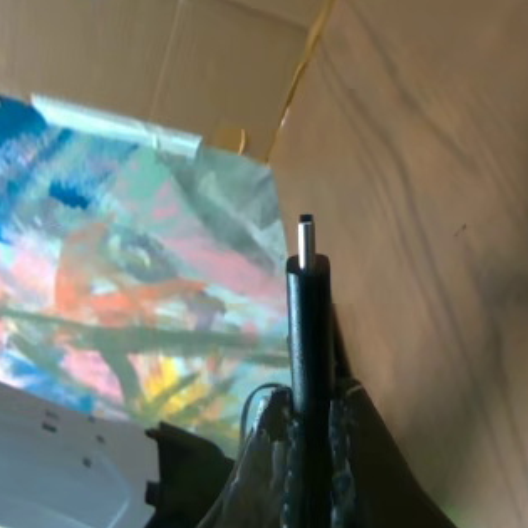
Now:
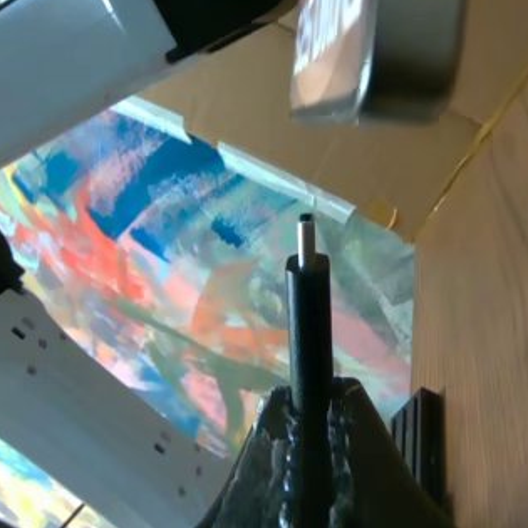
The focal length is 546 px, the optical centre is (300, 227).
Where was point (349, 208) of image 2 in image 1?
[195, 141]
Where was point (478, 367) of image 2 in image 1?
[358, 264]
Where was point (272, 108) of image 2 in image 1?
[87, 46]
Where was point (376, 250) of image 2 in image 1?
[232, 178]
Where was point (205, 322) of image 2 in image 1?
[70, 297]
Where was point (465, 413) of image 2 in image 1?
[355, 311]
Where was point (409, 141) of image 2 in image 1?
[241, 57]
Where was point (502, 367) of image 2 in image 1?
[381, 257]
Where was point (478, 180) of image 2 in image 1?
[318, 84]
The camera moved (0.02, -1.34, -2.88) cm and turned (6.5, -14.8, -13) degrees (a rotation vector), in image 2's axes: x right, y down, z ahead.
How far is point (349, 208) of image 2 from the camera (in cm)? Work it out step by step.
Match in image 1: (195, 141)
Lens distortion: small
With the camera's turn undone = (195, 141) rotated by (-6.5, 14.8, 13) degrees = (351, 199)
Shift in y = 199 - 208 = -9 px, too small to triangulate
Estimated depth ≈ 85.6 cm
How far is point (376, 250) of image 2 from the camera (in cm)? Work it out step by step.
Match in image 1: (232, 178)
Lens distortion: small
With the camera's turn undone = (232, 178) rotated by (-6.5, 14.8, 13) degrees = (379, 242)
Shift in y = 242 - 250 = -8 px, too small to triangulate
Estimated depth ≈ 89.7 cm
